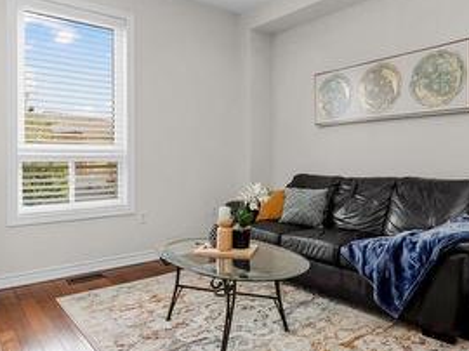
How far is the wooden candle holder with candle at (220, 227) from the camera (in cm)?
247.8
